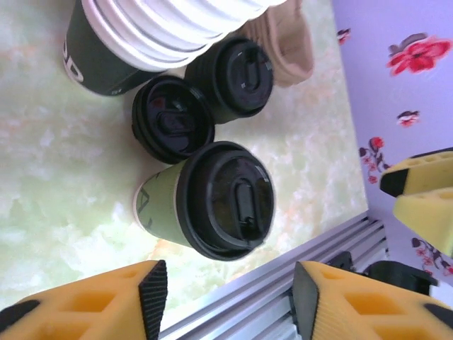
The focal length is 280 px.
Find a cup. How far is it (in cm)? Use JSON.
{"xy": [208, 205], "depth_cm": 17.8}
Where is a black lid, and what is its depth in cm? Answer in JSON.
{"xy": [172, 120], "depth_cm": 29.0}
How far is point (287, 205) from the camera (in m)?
0.438
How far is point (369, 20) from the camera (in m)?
0.676
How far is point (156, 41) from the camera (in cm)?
16.3
